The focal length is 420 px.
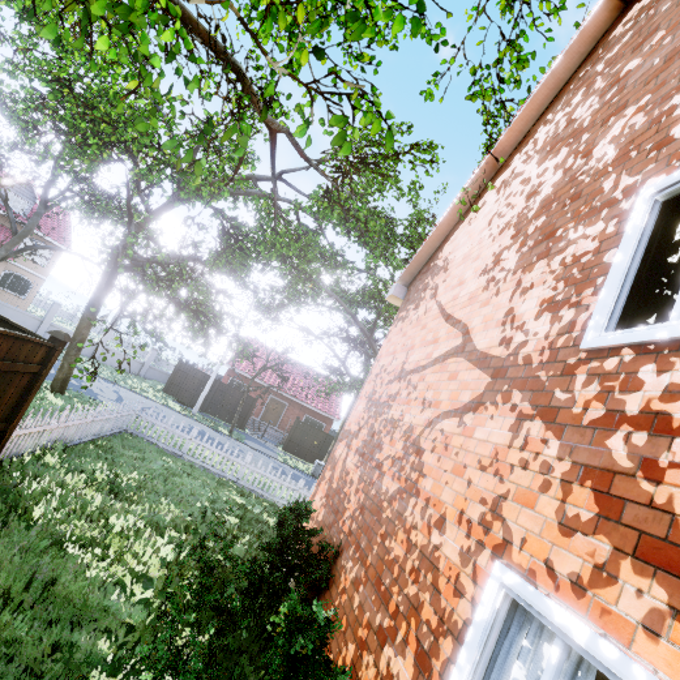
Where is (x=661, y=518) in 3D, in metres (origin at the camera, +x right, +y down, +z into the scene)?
(1.51, 0.84, 2.02)

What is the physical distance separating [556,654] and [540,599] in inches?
10.1

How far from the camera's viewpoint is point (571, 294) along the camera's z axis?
3.62 meters

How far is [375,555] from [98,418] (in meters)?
8.73

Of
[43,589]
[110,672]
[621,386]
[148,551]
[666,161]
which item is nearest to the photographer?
[621,386]

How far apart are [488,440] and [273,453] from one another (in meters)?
24.1

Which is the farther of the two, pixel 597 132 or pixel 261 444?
pixel 261 444

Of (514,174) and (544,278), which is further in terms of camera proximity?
(514,174)

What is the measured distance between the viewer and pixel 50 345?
656 centimetres

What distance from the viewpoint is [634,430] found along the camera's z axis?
2390mm

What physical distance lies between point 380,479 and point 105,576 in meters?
3.76

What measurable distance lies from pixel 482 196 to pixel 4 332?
784 cm

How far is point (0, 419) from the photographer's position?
6.27 metres

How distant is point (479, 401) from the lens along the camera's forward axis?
416cm

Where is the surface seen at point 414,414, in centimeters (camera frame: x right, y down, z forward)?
(99, 100, 562)

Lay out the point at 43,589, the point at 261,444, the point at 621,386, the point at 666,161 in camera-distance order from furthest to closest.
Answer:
the point at 261,444 → the point at 43,589 → the point at 666,161 → the point at 621,386

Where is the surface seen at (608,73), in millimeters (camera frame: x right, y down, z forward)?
(3180, -3153, 5149)

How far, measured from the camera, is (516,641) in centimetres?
258

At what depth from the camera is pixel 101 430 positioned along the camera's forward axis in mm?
11051

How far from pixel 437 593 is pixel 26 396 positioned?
6.79 m

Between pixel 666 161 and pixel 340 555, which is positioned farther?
pixel 340 555

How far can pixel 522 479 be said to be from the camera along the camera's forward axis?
9.95ft

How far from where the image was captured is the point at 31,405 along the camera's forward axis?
1081 cm
